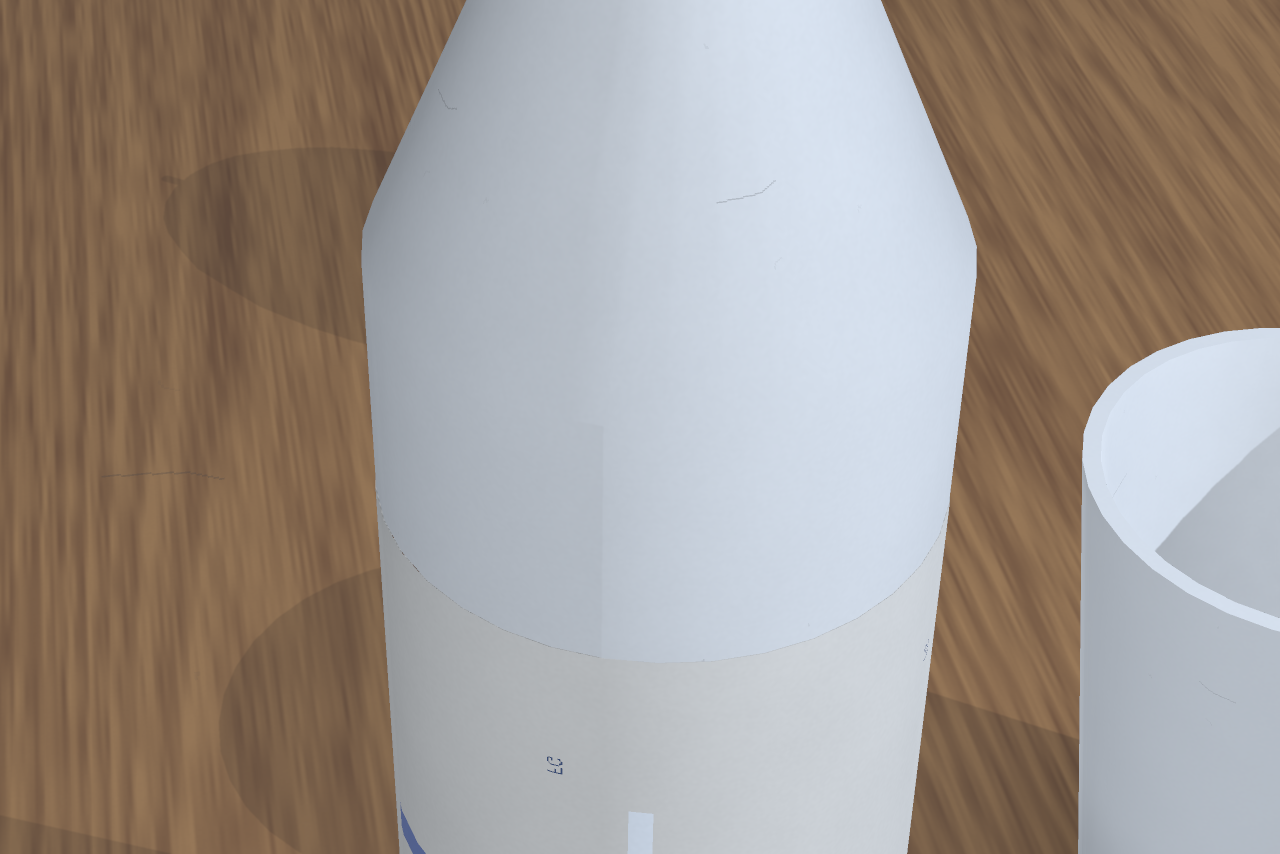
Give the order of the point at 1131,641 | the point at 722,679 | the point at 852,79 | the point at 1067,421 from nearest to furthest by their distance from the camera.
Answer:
the point at 852,79 → the point at 722,679 → the point at 1131,641 → the point at 1067,421

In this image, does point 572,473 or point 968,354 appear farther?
point 968,354

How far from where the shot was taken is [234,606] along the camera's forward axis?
52.9 cm

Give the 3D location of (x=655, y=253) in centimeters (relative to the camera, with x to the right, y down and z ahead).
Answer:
(0.2, -1.9, 27.5)

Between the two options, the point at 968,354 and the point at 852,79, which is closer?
the point at 852,79

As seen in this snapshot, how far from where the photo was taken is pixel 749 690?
308 mm

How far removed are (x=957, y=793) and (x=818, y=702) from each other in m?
0.18

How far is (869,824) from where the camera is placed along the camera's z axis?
0.34m

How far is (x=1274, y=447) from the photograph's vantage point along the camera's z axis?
0.45 m

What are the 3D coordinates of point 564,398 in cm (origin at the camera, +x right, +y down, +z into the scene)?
(-0.8, -0.3, 28.1)

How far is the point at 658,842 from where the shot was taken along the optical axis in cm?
32.3

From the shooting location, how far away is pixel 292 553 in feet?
1.78

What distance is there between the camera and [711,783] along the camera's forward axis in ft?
1.04

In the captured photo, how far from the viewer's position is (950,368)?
0.30 meters

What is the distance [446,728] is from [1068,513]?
26.0 centimetres

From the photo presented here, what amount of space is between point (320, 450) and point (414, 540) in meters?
0.26

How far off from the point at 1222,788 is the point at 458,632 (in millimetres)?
153

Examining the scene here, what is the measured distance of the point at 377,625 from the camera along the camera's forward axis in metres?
0.53

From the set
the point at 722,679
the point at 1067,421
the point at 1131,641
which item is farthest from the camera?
the point at 1067,421

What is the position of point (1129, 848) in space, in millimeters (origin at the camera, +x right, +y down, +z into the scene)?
(85, 73, 434)

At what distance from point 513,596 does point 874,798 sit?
0.07 meters

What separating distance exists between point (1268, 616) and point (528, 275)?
153 mm

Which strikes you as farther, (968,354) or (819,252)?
(968,354)
